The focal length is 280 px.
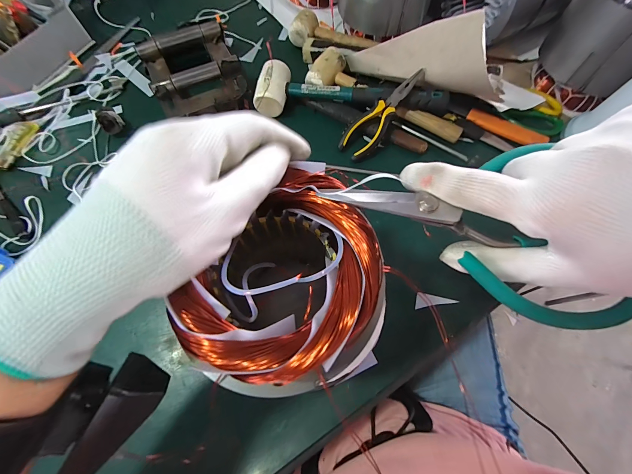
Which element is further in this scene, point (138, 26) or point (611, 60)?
point (138, 26)

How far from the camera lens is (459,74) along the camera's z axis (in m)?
0.38

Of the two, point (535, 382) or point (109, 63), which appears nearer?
point (109, 63)

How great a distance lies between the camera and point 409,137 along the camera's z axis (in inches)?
16.39

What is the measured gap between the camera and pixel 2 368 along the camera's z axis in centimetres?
11.2

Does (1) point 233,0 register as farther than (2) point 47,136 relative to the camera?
Yes

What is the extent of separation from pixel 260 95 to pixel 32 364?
0.41m

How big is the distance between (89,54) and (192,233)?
62.8 centimetres

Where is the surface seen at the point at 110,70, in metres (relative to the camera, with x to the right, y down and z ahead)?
(-0.364, -0.295, 0.495)

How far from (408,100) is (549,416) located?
1.19m

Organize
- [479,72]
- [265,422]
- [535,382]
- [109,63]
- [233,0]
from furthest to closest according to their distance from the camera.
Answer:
[535,382], [233,0], [109,63], [479,72], [265,422]

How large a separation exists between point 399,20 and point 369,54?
8.0 cm

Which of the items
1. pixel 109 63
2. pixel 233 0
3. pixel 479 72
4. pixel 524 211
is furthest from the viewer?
pixel 233 0

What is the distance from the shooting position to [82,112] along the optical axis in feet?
1.55

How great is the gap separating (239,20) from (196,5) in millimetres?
104

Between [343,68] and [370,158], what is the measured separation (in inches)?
6.62

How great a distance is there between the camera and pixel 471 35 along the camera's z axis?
1.150ft

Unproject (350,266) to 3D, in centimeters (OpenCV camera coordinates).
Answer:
(2.1, 1.8, 16.5)

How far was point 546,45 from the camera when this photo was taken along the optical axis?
1.504ft

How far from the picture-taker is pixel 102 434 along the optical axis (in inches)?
6.15

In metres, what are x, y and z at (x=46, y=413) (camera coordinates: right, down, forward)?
(-0.127, 0.083, 0.131)

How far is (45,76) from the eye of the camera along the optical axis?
1.574 ft

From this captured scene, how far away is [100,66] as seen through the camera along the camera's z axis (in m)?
0.50
